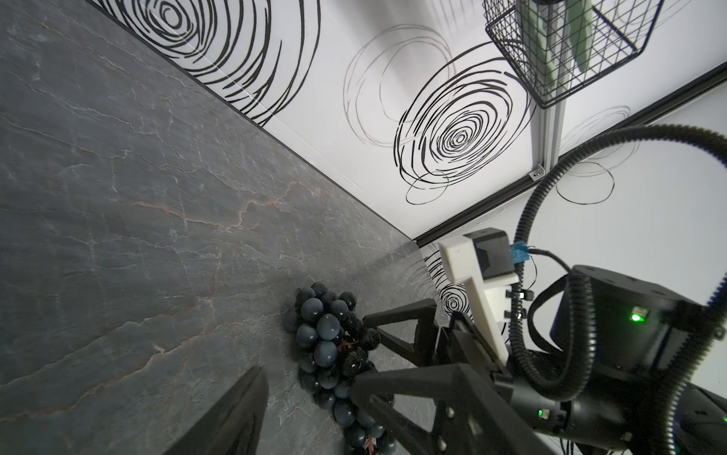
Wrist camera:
The grapes seen at (326, 346) has a depth from the camera of 20.1 centimeters.
Out of the point at (166, 147) and the point at (468, 353), the one further from the camera is the point at (166, 147).
Taking depth into account, the point at (468, 353) and the grapes seen at (326, 346) are 10.5 centimeters apart.
From the lens, the point at (415, 41) is about 37.2 centimeters away.
The real-world distance between the point at (166, 147) and the point at (415, 41) is approximately 35.1 centimeters.
When the point at (443, 385) and the point at (306, 342) are compared by camera distance, the farther is the point at (306, 342).
Out of the point at (657, 264) and the point at (235, 181), the one further from the camera is the point at (657, 264).
